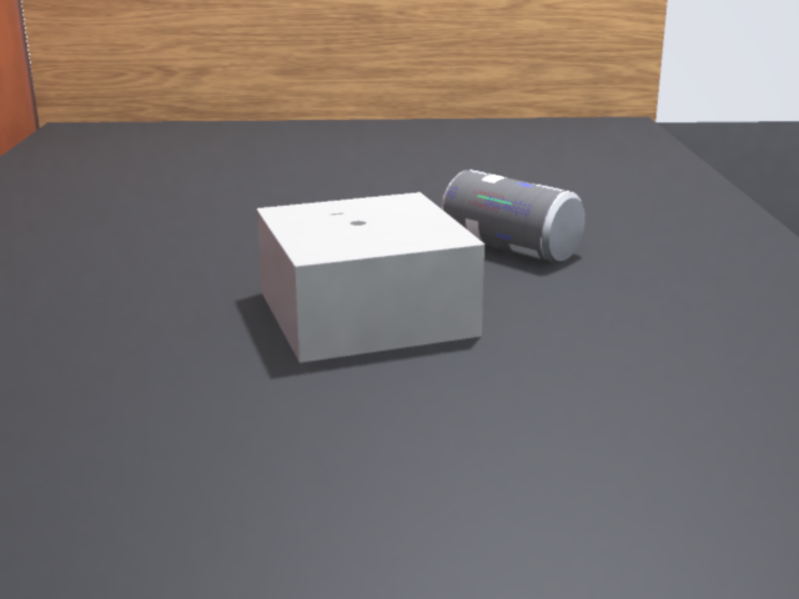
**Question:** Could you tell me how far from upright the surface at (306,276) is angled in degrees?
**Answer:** 0 degrees

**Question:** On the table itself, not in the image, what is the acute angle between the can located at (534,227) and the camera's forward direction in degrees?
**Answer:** 48 degrees

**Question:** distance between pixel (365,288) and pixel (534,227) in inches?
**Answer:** 8.7 inches

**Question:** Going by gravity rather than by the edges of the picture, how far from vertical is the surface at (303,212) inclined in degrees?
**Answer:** 90 degrees

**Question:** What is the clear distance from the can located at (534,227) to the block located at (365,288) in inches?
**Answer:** 2.8 inches

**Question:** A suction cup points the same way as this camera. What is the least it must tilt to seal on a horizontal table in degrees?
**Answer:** 68 degrees

